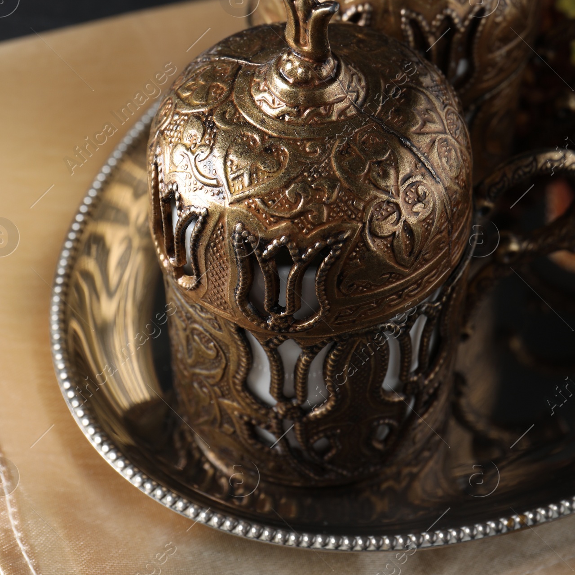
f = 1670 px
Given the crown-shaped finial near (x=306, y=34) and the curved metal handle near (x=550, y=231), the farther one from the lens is the curved metal handle.
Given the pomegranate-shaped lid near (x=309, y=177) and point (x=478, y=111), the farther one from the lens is point (x=478, y=111).
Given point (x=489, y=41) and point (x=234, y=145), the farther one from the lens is point (x=489, y=41).
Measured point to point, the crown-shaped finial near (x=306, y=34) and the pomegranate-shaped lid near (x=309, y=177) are 2.7 centimeters apart.
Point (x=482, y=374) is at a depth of 39.3 centimeters.
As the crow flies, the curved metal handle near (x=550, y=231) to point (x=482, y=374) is 4.2 centimeters.
